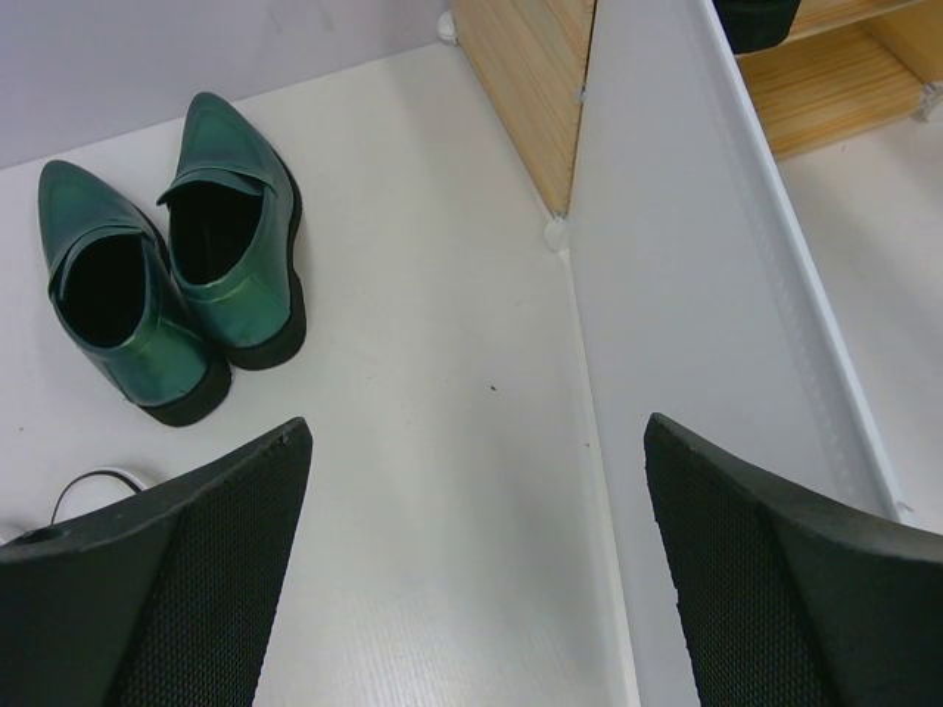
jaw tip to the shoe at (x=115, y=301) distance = 42 centimetres
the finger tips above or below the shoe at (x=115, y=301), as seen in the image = below
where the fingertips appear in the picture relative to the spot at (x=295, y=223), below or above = below
